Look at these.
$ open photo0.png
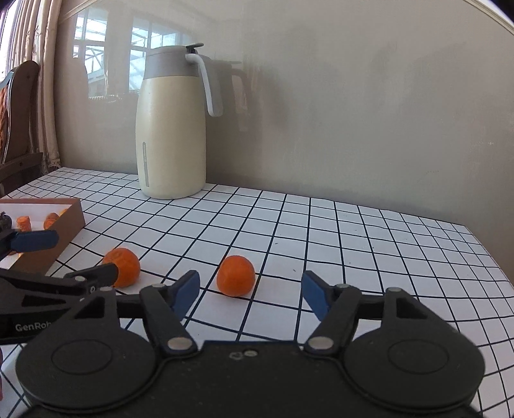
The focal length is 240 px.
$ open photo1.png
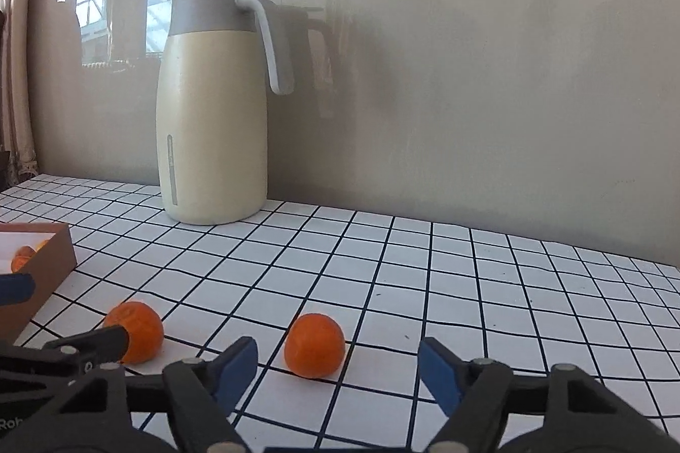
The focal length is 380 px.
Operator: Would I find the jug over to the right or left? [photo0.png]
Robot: left
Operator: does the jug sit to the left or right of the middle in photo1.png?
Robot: left
